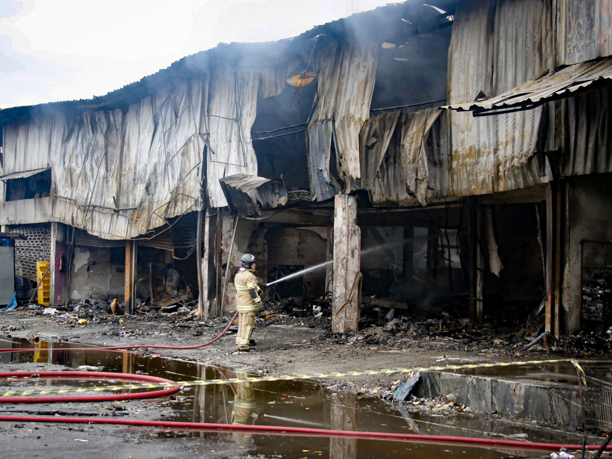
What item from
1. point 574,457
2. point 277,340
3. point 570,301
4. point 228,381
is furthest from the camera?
point 277,340

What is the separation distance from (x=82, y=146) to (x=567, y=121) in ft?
50.1

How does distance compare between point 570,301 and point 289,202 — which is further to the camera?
point 289,202

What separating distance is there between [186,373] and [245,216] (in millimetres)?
6589

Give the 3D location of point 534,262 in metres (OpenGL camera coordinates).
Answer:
(6.13, -0.88, -14.40)

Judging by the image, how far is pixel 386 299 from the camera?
49.3 feet

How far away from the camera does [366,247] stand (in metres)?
18.6

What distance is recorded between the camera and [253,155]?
13.6 meters

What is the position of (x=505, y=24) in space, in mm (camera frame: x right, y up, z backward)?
(3469, 3568, -9341)

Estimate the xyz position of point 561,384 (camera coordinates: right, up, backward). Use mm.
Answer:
(2684, -1627, -5642)

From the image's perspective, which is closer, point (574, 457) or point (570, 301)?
point (574, 457)

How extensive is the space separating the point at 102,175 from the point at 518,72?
13.3 m

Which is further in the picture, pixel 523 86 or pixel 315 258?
pixel 315 258

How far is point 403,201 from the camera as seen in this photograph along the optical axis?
10.5 meters

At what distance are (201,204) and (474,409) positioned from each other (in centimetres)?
1000

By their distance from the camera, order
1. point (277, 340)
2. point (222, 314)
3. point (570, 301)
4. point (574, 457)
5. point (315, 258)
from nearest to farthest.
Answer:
point (574, 457) < point (570, 301) < point (277, 340) < point (222, 314) < point (315, 258)

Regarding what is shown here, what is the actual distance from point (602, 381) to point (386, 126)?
6698mm

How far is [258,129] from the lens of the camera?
1492 cm

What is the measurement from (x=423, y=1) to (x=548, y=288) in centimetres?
551

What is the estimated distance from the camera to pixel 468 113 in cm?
965

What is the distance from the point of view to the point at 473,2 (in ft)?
32.2

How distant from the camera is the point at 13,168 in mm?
19794

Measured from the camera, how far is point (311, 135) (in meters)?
12.1
